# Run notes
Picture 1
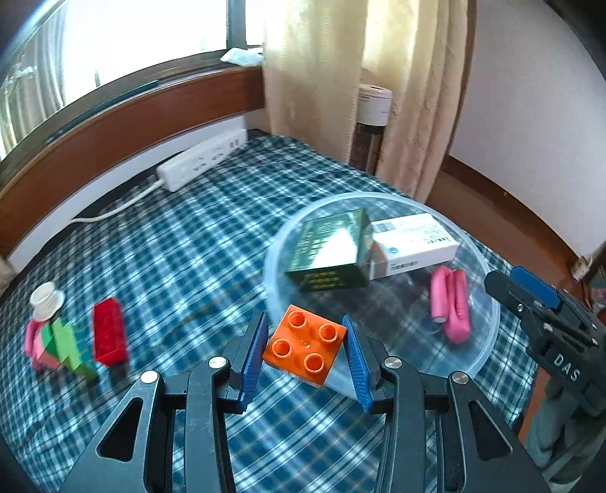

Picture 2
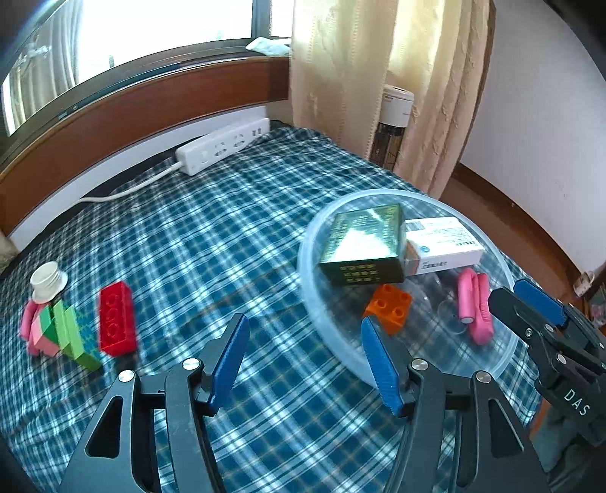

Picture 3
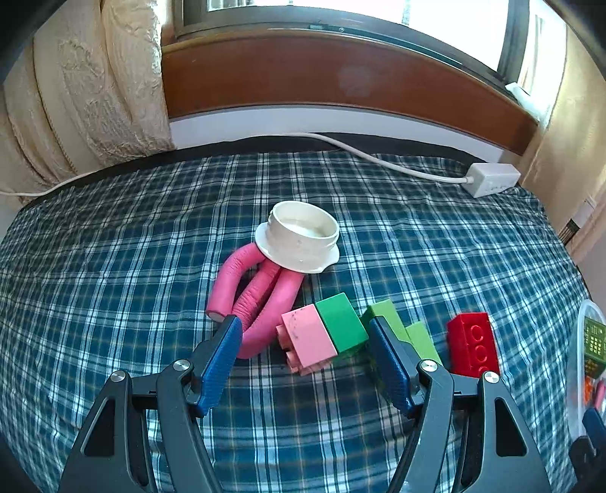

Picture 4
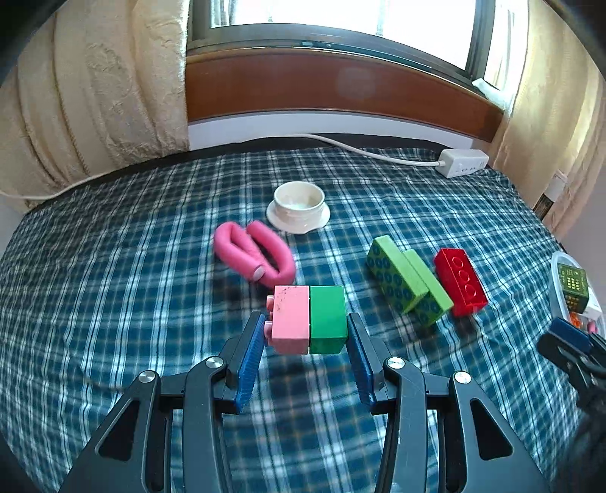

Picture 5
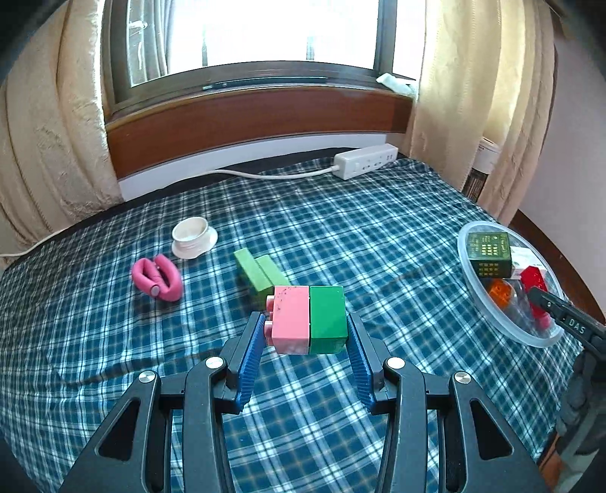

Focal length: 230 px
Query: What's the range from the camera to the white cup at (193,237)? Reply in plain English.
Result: The white cup at (193,237) has a depth from the camera of 10.9 inches.
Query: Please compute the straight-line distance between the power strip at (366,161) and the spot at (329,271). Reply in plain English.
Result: Taking depth into account, the power strip at (366,161) and the spot at (329,271) are 10.8 inches apart.
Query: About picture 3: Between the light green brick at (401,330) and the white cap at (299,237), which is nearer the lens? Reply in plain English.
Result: In the depth comparison of the white cap at (299,237) and the light green brick at (401,330), the closer one is the light green brick.
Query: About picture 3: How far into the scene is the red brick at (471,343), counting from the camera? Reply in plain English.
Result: Along the camera's viewing axis, the red brick at (471,343) is 4.7 inches out.
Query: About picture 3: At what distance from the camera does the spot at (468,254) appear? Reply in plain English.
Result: The spot at (468,254) lies at roughly 7.6 inches from the camera.
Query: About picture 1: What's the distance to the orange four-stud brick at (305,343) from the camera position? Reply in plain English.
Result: The distance between the lens and the orange four-stud brick at (305,343) is 3.9 inches.
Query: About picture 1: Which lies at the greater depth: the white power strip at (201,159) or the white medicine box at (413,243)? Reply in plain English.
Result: Between the white power strip at (201,159) and the white medicine box at (413,243), the object deeper in the scene is the white power strip.
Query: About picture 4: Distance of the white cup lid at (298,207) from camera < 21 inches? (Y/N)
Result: Y
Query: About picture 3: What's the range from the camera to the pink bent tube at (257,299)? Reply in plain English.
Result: The pink bent tube at (257,299) lies at roughly 5.6 inches from the camera.
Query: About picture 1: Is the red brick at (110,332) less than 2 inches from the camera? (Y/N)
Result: N
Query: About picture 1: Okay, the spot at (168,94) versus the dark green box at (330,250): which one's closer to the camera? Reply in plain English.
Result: Weighing the spot at (168,94) against the dark green box at (330,250) for camera distance, the nearer is the dark green box at (330,250).
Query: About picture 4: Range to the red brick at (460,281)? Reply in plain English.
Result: Relative to the camera, the red brick at (460,281) sits at a depth of 6.7 inches.
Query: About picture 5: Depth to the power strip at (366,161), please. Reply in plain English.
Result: Along the camera's viewing axis, the power strip at (366,161) is 16.5 inches out.
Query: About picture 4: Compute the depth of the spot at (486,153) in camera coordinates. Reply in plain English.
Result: The distance between the camera and the spot at (486,153) comes out to 16.6 inches.
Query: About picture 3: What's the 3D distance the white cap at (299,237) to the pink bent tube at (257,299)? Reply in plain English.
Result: Straight-line distance, the white cap at (299,237) to the pink bent tube at (257,299): 1.9 inches.
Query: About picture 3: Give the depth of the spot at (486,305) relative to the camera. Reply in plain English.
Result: The distance between the camera and the spot at (486,305) comes out to 6.3 inches.
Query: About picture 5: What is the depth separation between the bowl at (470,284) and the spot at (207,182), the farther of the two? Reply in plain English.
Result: With the bowl at (470,284) set to zero depth, the spot at (207,182) sits at 7.3 inches.
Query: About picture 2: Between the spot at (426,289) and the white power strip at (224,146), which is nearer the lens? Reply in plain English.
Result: Depth-wise, of the white power strip at (224,146) and the spot at (426,289), the nearer is the spot at (426,289).
